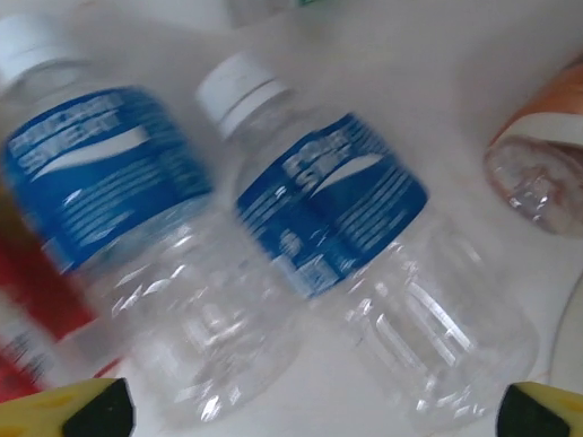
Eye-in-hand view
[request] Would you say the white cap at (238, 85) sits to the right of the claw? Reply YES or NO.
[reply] NO
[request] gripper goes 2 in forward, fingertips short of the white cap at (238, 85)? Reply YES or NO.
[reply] YES
